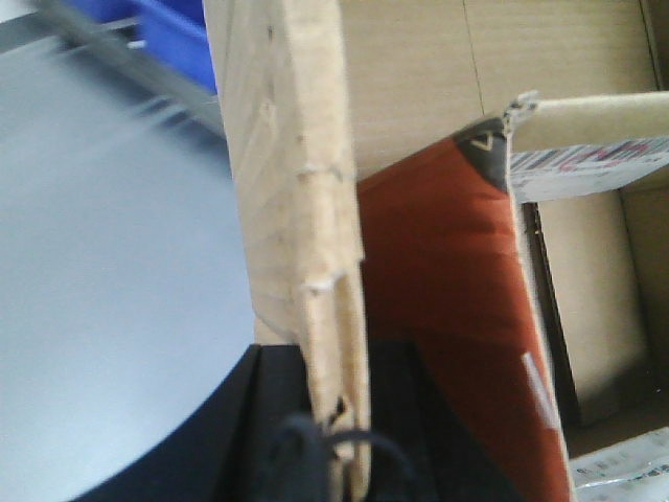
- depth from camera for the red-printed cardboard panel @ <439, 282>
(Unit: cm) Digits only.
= 16.2
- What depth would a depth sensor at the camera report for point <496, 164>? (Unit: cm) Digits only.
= 13.1
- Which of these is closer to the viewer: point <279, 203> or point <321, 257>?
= point <321, 257>
